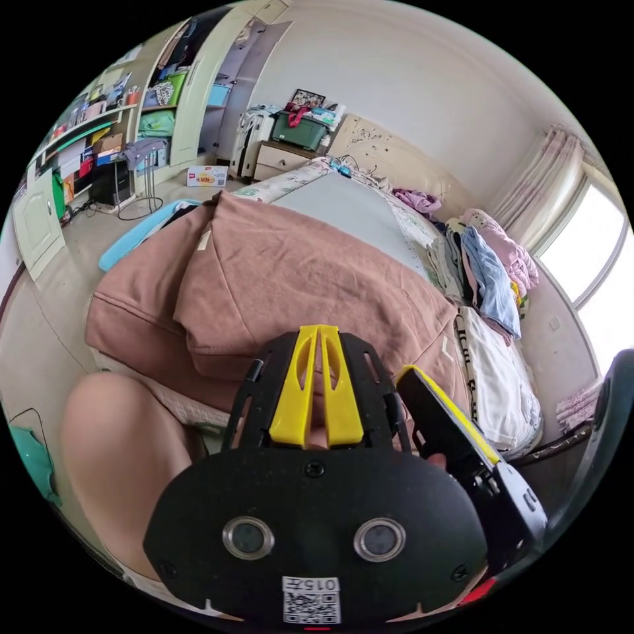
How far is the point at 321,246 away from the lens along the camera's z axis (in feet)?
1.049

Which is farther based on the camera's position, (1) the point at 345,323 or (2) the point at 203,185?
(2) the point at 203,185

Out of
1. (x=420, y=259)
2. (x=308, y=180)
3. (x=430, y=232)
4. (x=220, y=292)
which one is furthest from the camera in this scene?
(x=430, y=232)

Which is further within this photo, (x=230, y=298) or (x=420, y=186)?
(x=420, y=186)

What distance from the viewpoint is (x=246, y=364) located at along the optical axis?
170 mm

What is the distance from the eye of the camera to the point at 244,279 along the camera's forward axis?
8.47 inches

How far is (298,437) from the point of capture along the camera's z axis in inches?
2.37

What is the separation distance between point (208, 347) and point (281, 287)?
0.392ft

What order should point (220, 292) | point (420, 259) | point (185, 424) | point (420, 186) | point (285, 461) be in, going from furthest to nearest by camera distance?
1. point (420, 186)
2. point (420, 259)
3. point (185, 424)
4. point (220, 292)
5. point (285, 461)

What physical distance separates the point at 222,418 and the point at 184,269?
21.3 centimetres

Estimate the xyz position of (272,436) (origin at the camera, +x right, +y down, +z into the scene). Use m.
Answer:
(-0.018, 0.042, 0.060)

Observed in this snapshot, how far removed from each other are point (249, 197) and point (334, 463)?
62.1 centimetres

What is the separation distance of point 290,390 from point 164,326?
18.2 centimetres

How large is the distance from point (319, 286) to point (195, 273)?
0.163 metres

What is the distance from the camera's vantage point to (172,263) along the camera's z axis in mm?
208

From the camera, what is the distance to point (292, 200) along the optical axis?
0.501m

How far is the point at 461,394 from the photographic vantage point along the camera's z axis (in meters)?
0.303

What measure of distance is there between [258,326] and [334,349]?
0.120 meters

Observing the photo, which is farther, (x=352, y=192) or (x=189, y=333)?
(x=352, y=192)

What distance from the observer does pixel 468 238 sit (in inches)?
23.15

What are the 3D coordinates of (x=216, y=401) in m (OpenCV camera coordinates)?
(-0.118, 0.089, 0.182)

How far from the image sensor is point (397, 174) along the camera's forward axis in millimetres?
1628

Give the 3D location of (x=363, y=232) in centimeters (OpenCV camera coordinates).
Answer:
(14.4, -29.7, 55.5)
